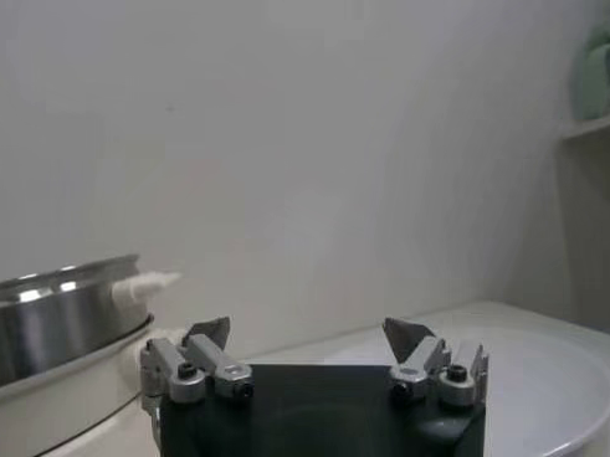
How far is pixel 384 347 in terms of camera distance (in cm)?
63.4

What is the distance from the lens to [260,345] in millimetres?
728

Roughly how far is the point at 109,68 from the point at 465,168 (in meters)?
0.664

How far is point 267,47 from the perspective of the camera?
721mm

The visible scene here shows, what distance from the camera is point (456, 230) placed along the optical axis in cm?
76.7

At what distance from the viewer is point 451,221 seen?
2.512 feet

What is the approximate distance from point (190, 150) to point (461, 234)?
1.698 feet

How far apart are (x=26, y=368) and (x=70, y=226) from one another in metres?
0.475

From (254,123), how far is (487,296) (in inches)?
21.25

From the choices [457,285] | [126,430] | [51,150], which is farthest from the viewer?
[457,285]

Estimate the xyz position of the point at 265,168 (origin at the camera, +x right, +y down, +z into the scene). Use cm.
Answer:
(-7.1, -10.7, 72.3)

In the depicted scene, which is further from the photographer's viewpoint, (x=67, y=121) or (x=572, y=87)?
(x=572, y=87)

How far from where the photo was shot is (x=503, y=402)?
1.299 ft

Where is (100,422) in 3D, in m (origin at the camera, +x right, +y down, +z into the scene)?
(-0.166, 0.157, 0.319)

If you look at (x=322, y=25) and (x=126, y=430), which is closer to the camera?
(x=126, y=430)

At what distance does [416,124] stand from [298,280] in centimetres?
35.6

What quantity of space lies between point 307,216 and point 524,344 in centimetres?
39.2

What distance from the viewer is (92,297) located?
1.061ft

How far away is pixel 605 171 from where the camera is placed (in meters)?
0.801

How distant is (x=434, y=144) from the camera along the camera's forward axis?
758 mm

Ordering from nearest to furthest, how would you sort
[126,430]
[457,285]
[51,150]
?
[126,430] < [51,150] < [457,285]

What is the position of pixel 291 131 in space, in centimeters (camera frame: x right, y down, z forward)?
(-2.5, -17.4, 72.7)
